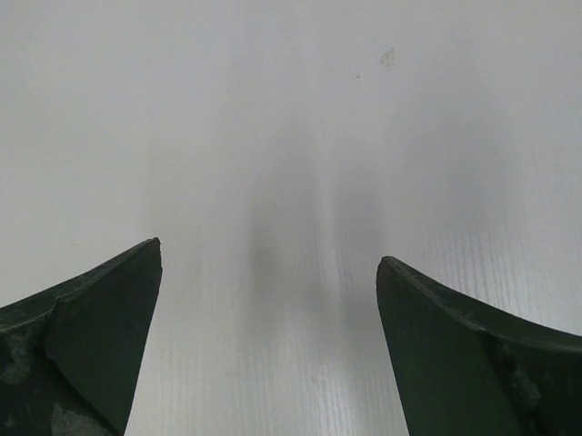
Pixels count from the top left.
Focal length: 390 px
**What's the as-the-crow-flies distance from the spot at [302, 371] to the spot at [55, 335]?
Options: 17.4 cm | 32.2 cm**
17.4 cm

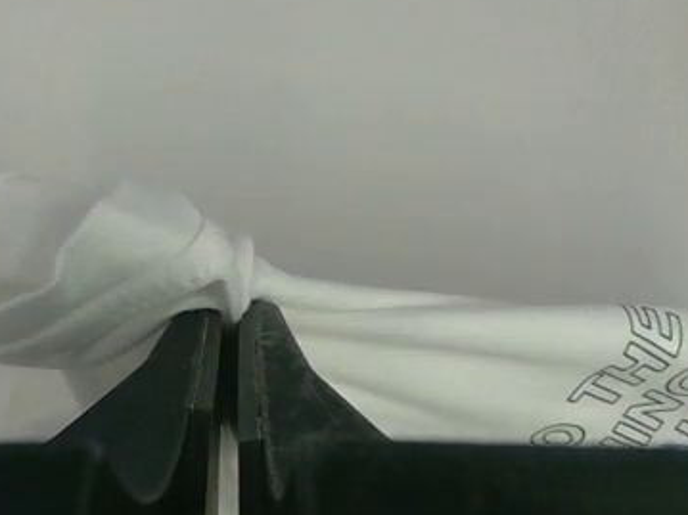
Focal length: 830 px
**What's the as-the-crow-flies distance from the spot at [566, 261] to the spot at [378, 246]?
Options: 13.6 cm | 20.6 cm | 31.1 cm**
13.6 cm

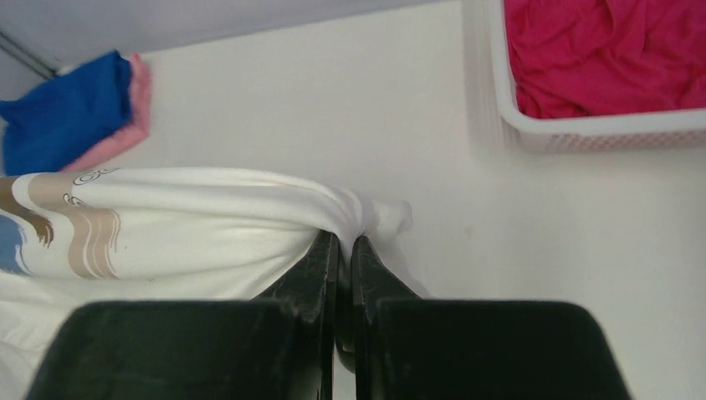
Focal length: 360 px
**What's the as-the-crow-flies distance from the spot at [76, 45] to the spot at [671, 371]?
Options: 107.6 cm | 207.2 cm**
107.6 cm

